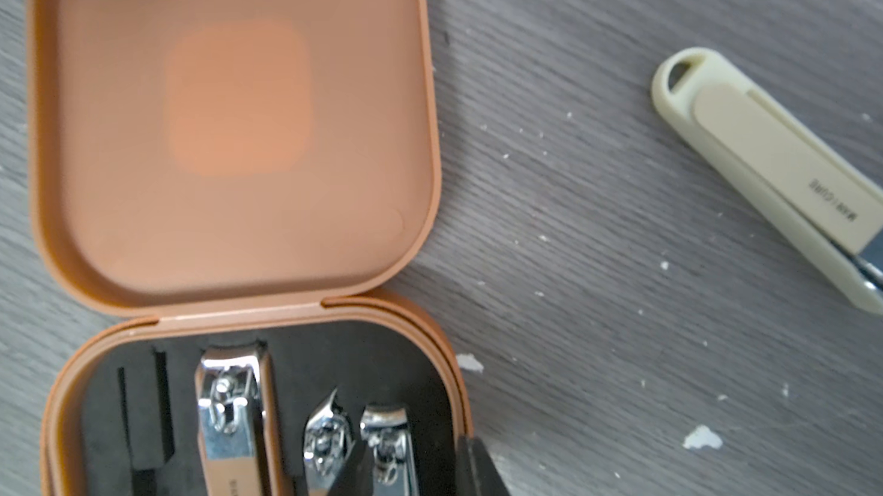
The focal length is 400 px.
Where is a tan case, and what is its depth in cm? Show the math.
Position in the image: (235, 158)
Edges: (35, 235), (439, 191)
Size in the image = sqrt((439 - 35)^2 + (235 - 191)^2) = 406 px
True size ≈ 10.8 cm
Distance = focal length * true size / size in the image = 400 * 10.8 / 406 = 10.6 cm
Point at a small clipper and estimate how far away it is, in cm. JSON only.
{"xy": [847, 225], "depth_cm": 10.2}
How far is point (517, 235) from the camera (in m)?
0.116
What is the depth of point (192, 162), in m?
0.109
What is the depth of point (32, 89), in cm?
10.9
